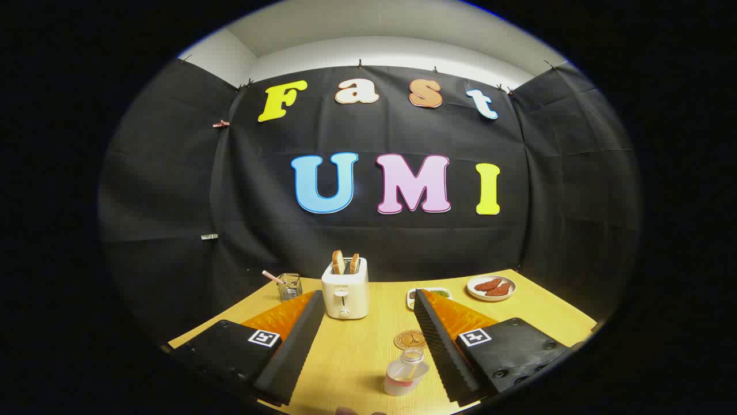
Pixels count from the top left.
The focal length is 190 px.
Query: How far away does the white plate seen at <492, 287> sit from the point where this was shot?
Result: From the lens, the white plate seen at <492, 287> is about 0.557m away.
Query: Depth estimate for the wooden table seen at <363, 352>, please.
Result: The estimated depth of the wooden table seen at <363, 352> from the camera is 0.316m.
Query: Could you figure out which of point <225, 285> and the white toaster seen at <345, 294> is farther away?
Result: For point <225, 285> versus the white toaster seen at <345, 294>, the deeper object is point <225, 285>.
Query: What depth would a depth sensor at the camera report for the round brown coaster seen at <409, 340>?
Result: The camera sees the round brown coaster seen at <409, 340> at a depth of 0.355m.
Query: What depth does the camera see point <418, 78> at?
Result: Point <418, 78> lies at roughly 0.793m from the camera.
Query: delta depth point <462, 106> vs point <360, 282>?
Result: The extra depth of point <462, 106> over point <360, 282> is 0.368m.
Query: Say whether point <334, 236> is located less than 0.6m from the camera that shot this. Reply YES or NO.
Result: NO
